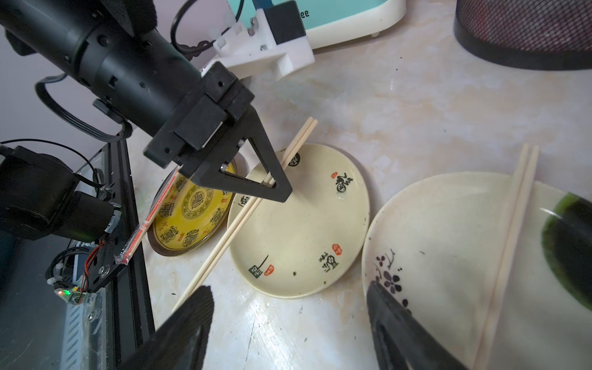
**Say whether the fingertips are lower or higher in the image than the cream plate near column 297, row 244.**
lower

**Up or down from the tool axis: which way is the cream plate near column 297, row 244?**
down

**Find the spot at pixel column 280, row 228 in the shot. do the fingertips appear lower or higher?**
lower

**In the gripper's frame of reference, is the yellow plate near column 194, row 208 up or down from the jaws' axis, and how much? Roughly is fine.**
down 8 cm

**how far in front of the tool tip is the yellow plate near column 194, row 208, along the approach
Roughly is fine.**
18 cm

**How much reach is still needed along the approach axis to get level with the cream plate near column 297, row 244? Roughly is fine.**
10 cm

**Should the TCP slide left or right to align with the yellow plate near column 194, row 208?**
left

